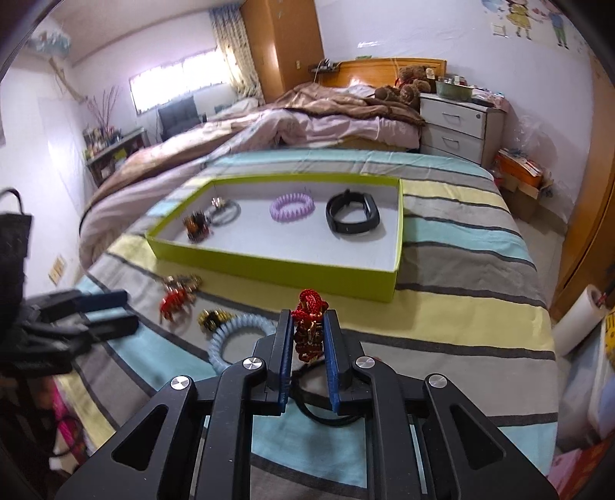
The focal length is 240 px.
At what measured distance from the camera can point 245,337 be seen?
16.7 cm

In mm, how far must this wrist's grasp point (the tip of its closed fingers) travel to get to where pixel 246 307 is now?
78

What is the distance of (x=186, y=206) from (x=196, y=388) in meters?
0.30

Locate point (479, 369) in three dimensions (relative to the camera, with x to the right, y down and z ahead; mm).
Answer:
(117, 75, 115)

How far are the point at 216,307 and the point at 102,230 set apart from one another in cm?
73.9

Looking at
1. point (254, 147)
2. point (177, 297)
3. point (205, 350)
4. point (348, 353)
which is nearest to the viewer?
point (348, 353)

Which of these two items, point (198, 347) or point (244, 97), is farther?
point (244, 97)

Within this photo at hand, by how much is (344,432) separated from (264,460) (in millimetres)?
50

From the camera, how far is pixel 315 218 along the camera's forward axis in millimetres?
262

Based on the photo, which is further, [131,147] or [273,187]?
[131,147]

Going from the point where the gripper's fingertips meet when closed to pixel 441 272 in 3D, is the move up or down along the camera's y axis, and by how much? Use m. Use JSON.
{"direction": "up", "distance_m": 0.025}

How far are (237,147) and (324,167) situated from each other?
49.2 cm

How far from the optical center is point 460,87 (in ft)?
2.44

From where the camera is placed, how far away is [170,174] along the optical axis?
26.61 inches

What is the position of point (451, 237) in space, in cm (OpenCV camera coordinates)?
(14.9, -2.1, 20.8)

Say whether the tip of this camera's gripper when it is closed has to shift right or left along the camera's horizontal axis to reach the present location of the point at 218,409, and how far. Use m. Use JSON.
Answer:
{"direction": "left", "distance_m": 0.025}

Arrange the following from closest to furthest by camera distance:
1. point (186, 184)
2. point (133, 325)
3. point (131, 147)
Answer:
1. point (133, 325)
2. point (186, 184)
3. point (131, 147)

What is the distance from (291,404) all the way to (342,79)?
2461mm

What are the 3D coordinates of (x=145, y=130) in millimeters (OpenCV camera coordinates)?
(-1797, -1431, 1920)

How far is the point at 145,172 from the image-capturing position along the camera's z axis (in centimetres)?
73.6

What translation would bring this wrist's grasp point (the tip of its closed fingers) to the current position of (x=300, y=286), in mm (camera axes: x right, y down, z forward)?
(-5, -14, 61)

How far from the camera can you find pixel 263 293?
0.645 feet

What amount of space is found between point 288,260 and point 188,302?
0.357ft

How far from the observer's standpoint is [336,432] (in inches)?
4.27

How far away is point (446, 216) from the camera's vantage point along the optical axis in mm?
236

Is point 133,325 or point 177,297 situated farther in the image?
point 177,297

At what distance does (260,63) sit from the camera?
201.3cm
